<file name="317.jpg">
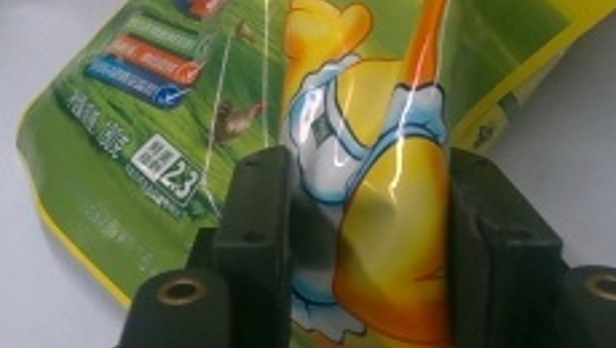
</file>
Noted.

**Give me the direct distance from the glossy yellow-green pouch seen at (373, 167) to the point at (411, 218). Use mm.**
Around 9 mm, point to point.

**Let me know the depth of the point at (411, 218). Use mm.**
I'd estimate 78 mm.

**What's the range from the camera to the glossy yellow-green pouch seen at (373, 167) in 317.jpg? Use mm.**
Roughly 81 mm.

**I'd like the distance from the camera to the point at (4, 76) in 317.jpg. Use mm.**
The camera is 182 mm from the point at (4, 76) in 317.jpg.

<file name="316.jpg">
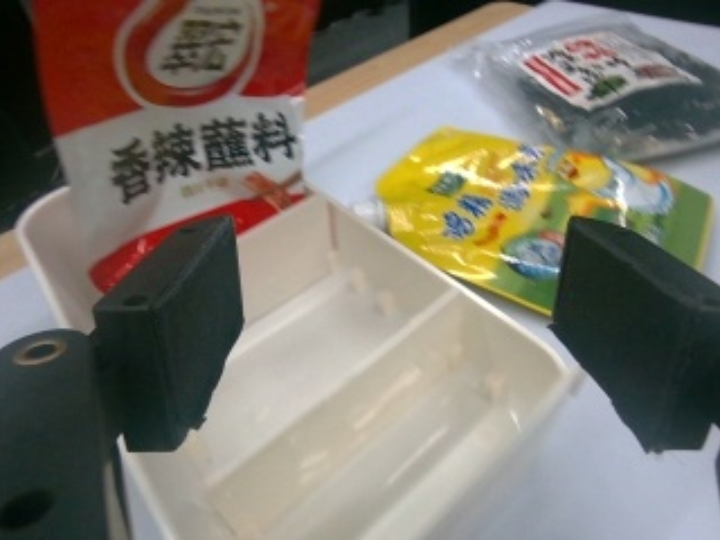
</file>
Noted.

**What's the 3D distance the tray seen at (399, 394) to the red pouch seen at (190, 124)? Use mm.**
roughly 165 mm

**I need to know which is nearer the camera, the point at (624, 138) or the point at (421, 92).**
Going with the point at (624, 138).

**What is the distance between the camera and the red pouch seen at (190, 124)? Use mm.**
Maybe 242 mm.

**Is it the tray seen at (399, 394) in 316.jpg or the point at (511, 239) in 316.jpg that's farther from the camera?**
The more distant is the point at (511, 239) in 316.jpg.

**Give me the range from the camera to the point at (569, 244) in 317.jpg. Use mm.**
The point at (569, 244) in 317.jpg sits about 113 mm away.

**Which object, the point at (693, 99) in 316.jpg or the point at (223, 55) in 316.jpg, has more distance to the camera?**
The point at (693, 99) in 316.jpg is further.

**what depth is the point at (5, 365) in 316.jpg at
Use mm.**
The depth is 68 mm.

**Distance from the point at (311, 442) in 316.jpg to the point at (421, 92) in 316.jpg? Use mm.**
The distance is about 366 mm.

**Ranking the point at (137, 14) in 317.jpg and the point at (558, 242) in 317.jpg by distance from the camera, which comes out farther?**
It's the point at (137, 14) in 317.jpg.

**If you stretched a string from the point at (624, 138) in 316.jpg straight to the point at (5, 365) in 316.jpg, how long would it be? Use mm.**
Around 367 mm, point to point.

